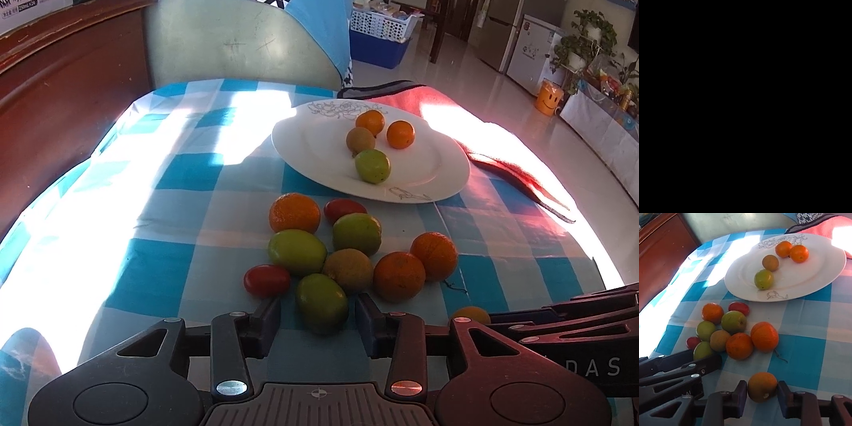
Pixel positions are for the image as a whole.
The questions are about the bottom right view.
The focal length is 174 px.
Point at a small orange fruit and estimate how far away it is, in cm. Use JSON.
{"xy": [762, 386], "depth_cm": 13.4}
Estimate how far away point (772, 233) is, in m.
0.360
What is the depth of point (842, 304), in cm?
19.6
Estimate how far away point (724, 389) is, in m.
0.190
